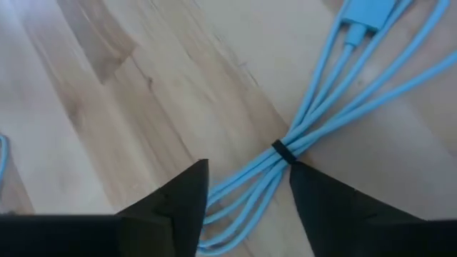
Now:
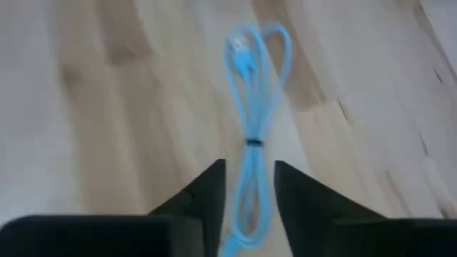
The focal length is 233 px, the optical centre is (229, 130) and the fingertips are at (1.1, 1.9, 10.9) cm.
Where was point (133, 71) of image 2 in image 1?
[123, 79]
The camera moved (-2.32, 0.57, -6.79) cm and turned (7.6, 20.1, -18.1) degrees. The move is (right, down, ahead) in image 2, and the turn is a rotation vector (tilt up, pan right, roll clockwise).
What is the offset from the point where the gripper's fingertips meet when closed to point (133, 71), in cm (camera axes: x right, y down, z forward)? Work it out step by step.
Same point in image 1: (123, 79)
Lens distortion: small
Without the rotation = (123, 79) rotated by (-7.6, -20.1, 18.1) degrees = (31, 51)
Disparity in x = 31 - 133 = -102 px
Pixels from centre = 31 - 229 = -198 px
Depth = (focal length * move right - pixels from centre * move ahead) / disparity = (233 * (-2.32) - (-198) * (-6.79)) / (-102) = (-540.56 - 1344.42) / (-102) = -1884.98 / (-102) = 18.5 cm
Right of the camera = (x - centre x) * depth / focal length = (133 - 229) * 18.5 / 233 = -7.6 cm
Down from the camera = (y - centre y) * depth / focal length = (71 - 130) * 18.5 / 233 = -4.7 cm
From the fingertips = (right, down, depth) - fingertips = (-7.6, -4.7, 18.5) - (1.1, 1.9, 10.9) = (-8.7, -6.6, 7.6) cm
Would closing now pinch that exact spot? no
